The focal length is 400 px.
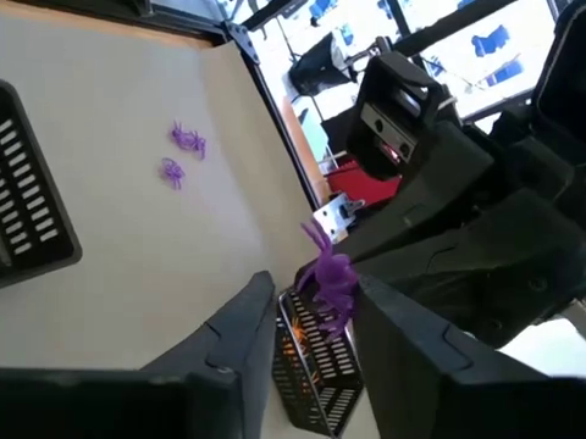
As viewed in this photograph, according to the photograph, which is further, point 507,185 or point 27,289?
point 27,289

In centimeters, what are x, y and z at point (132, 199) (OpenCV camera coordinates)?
(-13.7, -1.7, 32.6)

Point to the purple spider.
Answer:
(331, 283)

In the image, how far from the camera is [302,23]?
299.2 centimetres

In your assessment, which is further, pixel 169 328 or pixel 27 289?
pixel 169 328

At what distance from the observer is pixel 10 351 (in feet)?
0.702

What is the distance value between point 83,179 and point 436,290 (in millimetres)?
267

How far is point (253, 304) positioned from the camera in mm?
83

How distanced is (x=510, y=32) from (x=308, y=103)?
1.428m

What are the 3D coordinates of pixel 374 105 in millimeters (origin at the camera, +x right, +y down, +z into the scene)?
(38, -54, 189)

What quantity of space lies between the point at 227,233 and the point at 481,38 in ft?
9.943

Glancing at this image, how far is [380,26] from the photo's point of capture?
2951 mm

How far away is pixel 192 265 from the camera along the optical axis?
14.22 inches

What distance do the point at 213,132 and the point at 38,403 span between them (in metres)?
0.446

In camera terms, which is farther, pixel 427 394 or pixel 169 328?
pixel 169 328

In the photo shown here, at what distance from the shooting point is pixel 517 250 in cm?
13.1

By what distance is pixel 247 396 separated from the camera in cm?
6.7

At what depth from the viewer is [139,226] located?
0.324 m
